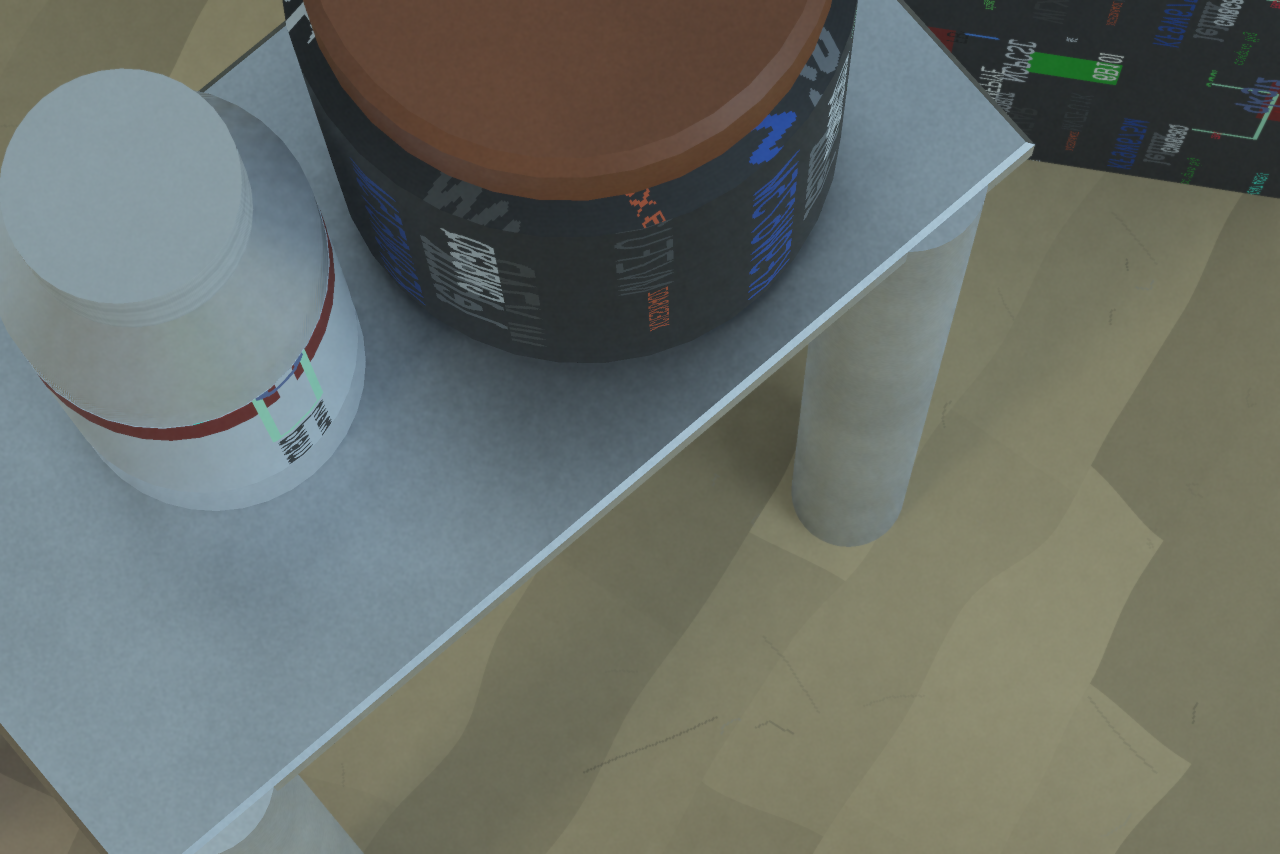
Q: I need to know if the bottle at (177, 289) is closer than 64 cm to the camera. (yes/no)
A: yes
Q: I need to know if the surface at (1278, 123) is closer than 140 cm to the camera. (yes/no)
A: yes
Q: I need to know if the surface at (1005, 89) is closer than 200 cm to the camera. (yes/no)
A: yes
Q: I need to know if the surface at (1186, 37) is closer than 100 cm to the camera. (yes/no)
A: yes
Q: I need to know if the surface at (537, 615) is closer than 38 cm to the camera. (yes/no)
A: no
